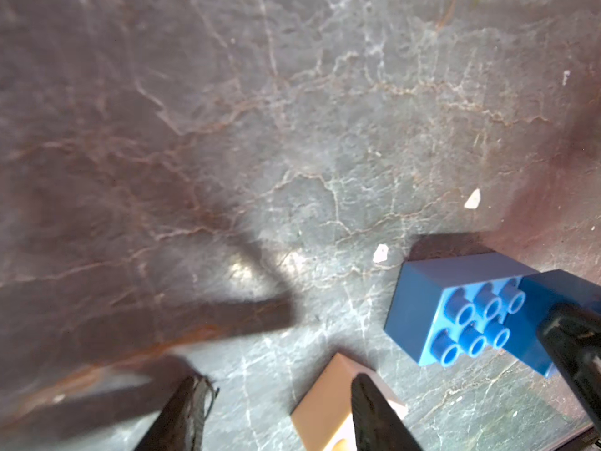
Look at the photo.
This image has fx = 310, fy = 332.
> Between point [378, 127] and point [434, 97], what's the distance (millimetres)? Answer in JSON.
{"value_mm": 23}
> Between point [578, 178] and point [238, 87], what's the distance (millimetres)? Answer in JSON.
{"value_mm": 185}
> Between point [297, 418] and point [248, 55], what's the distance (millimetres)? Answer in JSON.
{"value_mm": 121}
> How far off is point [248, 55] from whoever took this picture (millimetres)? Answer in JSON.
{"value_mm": 71}
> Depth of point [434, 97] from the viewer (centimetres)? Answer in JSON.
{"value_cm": 10.3}
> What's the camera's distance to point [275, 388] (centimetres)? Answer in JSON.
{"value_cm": 11.6}
